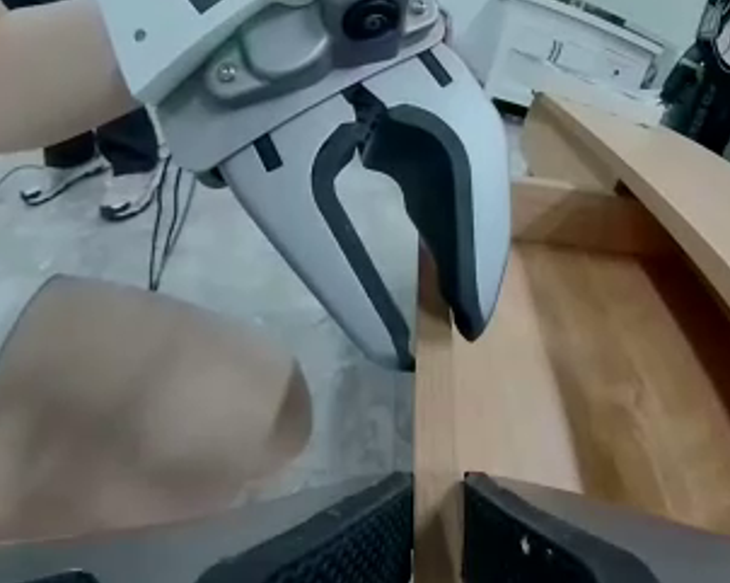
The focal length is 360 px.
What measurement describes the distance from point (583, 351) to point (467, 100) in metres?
0.183

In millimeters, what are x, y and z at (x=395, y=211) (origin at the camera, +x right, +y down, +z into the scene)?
(84, -231, 1041)

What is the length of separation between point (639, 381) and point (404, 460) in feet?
1.302

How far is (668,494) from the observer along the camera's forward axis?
137 mm

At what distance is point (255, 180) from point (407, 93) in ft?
0.203

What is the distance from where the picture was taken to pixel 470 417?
18.8 cm

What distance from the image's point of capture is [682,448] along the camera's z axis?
0.153 m

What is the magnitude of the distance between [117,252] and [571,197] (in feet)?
3.135

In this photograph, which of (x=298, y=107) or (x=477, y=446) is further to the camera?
(x=477, y=446)

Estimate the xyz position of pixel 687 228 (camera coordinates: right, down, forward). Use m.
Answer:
(0.195, -0.041, 0.169)

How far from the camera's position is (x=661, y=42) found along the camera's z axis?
1900mm

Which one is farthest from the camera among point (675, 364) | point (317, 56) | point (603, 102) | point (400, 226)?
point (400, 226)

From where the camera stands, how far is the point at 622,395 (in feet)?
0.614

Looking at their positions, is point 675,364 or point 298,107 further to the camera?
point 675,364

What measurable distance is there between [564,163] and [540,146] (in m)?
0.120

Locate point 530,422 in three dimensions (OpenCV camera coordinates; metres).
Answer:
(0.090, 0.074, 0.182)

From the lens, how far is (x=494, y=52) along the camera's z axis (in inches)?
72.06

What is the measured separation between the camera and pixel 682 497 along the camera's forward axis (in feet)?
0.436

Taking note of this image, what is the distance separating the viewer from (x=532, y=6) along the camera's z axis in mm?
1570

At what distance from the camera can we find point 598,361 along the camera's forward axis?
0.685 feet

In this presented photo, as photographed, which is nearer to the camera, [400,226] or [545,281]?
[545,281]

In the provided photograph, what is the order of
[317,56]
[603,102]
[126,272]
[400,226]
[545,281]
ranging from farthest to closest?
[400,226] > [126,272] > [603,102] > [545,281] > [317,56]

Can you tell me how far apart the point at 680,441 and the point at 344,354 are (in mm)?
546
